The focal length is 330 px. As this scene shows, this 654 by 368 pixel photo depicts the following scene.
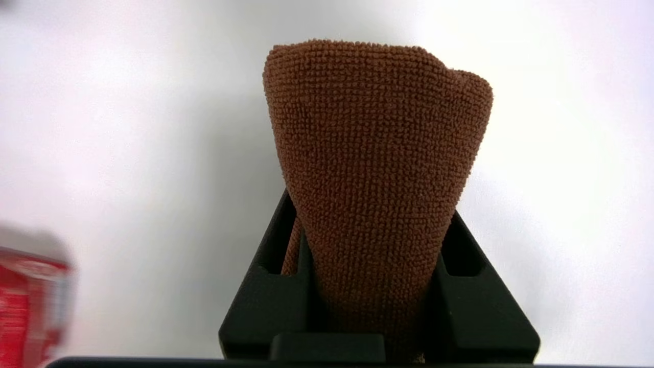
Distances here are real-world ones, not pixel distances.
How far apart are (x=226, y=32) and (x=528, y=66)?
151 mm

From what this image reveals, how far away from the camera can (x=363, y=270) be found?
7.2cm

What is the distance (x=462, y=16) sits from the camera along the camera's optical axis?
0.163 m

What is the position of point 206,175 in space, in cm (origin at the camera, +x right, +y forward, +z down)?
(-6.3, 16.9, -0.5)

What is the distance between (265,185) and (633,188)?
0.190 m

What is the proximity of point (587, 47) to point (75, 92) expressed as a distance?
25.9cm

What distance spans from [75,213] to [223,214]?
0.257 feet

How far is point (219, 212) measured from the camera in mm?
170

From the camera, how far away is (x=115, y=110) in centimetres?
16.8

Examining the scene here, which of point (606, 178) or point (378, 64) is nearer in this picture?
point (378, 64)

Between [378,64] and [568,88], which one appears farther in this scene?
[568,88]

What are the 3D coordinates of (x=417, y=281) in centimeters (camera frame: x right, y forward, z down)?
(2.0, 7.4, 2.1)

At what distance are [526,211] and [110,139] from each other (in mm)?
217

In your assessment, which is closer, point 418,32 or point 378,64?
point 378,64

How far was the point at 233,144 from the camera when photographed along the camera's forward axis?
0.552 feet

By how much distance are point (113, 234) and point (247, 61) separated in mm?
114

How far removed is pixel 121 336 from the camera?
17.6 centimetres

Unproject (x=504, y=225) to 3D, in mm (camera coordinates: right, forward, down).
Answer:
(89, 169, 20)

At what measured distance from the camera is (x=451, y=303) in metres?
0.070

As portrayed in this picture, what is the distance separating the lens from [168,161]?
169mm

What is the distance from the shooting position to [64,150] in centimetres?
17.0
